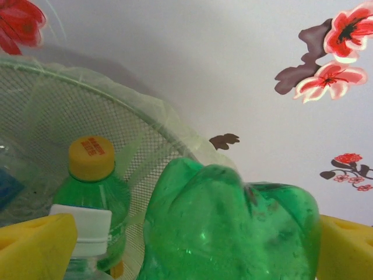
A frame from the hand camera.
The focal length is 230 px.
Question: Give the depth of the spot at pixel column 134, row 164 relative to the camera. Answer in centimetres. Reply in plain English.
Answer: The camera sees the spot at pixel column 134, row 164 at a depth of 19.4 cm.

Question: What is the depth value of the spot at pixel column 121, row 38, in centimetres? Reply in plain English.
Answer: The spot at pixel column 121, row 38 appears at a camera distance of 20.0 cm.

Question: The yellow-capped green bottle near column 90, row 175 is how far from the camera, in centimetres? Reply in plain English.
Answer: The distance between the lens and the yellow-capped green bottle near column 90, row 175 is 15.7 cm.

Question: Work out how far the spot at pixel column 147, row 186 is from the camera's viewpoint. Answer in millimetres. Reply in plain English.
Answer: In camera coordinates, the spot at pixel column 147, row 186 has a depth of 200 mm.

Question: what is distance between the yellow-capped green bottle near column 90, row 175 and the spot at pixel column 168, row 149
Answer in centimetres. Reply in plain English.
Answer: Straight-line distance, the yellow-capped green bottle near column 90, row 175 to the spot at pixel column 168, row 149: 5.8 cm.

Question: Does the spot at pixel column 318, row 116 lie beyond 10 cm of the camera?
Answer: yes

